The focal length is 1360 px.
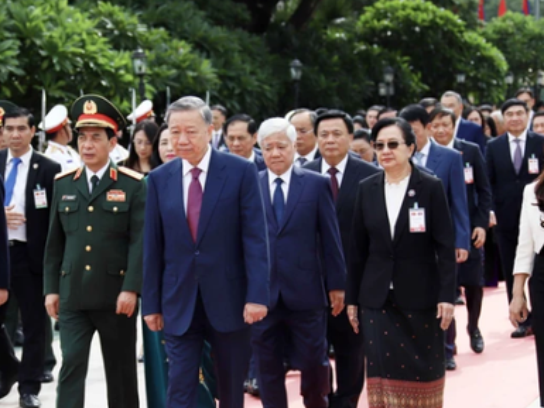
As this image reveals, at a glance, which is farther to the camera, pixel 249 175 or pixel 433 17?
pixel 433 17

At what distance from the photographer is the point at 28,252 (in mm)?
9247

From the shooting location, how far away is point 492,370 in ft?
34.3

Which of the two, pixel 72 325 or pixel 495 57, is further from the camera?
pixel 495 57

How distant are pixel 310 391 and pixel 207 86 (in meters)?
15.8

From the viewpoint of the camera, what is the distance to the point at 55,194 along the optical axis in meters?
7.59

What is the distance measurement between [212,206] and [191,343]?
71 cm

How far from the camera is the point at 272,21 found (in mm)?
32619

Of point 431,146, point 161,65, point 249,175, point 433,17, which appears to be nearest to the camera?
point 249,175

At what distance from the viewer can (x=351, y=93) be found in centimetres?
3243

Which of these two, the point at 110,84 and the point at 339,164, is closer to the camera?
the point at 339,164

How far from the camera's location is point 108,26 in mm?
22790

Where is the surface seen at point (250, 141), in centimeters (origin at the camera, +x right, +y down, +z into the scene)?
(-14, -41, 888)

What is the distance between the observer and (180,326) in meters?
6.78

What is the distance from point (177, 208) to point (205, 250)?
0.26m

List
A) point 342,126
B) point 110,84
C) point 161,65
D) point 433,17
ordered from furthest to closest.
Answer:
1. point 433,17
2. point 161,65
3. point 110,84
4. point 342,126

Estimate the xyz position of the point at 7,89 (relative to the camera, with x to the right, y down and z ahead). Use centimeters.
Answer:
(-364, -157, 1874)

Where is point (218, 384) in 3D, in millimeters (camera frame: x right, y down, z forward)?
(-276, 930, 6966)

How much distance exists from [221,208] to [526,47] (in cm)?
4168

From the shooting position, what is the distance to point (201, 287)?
6.81 meters

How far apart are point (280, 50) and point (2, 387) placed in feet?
75.1

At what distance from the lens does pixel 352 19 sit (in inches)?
1538

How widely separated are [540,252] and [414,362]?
891 mm
